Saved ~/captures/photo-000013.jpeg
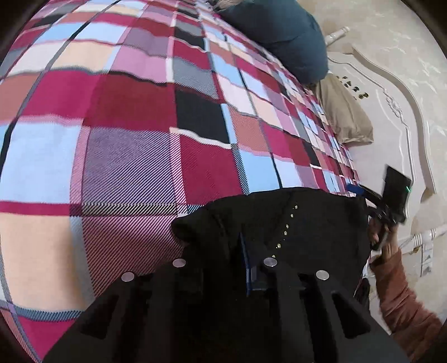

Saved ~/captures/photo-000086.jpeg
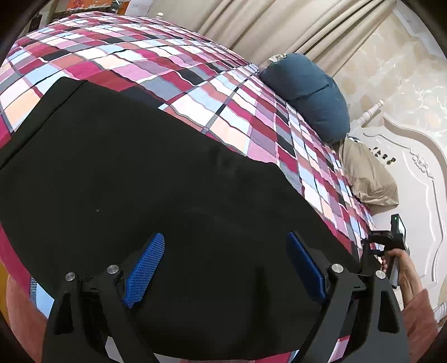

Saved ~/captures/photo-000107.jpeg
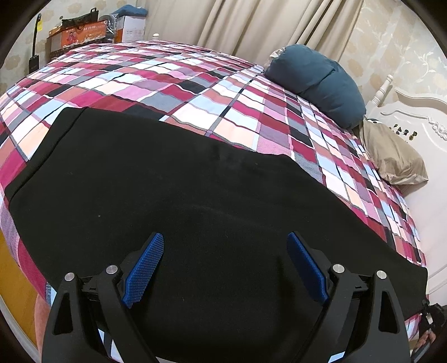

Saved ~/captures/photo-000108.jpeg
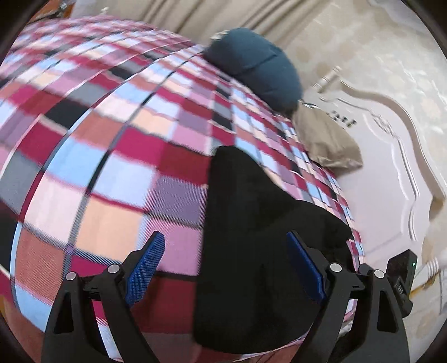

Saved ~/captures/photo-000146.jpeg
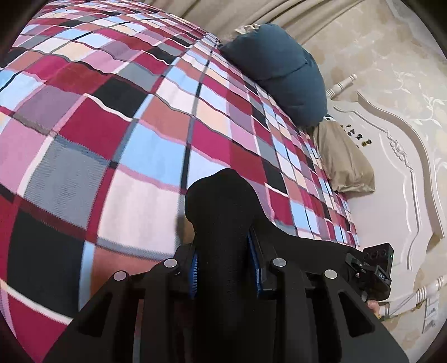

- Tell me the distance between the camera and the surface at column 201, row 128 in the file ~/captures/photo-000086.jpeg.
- Roughly 9.2 inches.
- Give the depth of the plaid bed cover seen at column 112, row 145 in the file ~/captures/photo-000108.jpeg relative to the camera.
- 7.1 inches or so.
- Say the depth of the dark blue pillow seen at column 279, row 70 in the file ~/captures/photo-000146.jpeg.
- Roughly 20.3 inches.
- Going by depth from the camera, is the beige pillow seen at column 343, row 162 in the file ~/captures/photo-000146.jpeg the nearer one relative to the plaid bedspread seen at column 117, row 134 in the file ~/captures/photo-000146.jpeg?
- no
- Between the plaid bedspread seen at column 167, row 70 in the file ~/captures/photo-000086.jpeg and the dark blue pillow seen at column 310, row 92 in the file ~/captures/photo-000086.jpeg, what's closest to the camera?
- The plaid bedspread sits closer.
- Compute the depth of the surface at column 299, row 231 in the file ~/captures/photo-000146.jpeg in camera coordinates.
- Approximately 11.0 inches.
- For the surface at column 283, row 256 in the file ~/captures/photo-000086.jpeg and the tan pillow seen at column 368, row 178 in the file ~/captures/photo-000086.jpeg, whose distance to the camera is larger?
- The tan pillow seen at column 368, row 178 in the file ~/captures/photo-000086.jpeg is the farther one.
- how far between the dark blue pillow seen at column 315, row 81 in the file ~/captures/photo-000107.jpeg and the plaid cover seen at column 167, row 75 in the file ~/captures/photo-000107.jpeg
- Close to 25.0 inches.
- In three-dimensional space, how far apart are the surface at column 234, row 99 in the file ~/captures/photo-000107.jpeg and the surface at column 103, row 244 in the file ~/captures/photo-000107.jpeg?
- Estimated: 14.9 inches.
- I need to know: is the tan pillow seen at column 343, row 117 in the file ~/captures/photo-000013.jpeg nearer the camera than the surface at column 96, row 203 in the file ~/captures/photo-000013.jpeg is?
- no
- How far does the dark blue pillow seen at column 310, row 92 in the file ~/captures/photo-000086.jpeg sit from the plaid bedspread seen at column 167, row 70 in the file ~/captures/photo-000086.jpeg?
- It comes to 26.2 inches.
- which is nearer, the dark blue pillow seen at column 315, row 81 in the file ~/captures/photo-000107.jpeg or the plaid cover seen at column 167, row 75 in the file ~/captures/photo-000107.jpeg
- That would be the plaid cover.
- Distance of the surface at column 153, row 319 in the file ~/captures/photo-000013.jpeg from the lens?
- It's 1.6 inches away.
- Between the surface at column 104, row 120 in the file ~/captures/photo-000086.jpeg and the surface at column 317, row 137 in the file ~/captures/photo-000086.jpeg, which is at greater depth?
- That's the surface at column 317, row 137 in the file ~/captures/photo-000086.jpeg.
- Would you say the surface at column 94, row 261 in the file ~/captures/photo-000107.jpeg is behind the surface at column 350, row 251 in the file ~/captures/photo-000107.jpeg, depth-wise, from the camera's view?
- no
